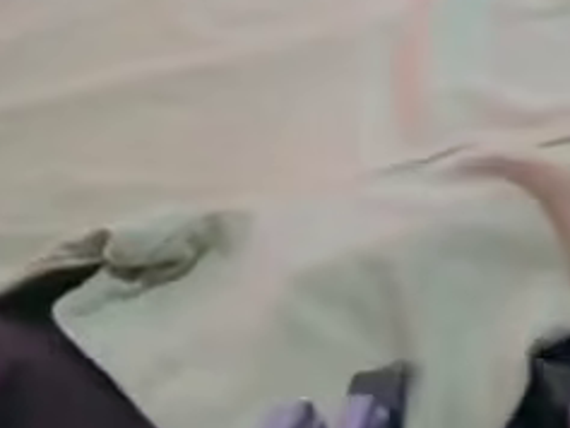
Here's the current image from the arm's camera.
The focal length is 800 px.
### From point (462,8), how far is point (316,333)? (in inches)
6.6 in

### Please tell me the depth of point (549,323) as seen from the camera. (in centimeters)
24.6 cm

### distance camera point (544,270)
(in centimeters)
25.4 cm

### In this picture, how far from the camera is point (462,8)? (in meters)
0.343 m

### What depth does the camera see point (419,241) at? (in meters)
0.264 m

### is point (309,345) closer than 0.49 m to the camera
yes

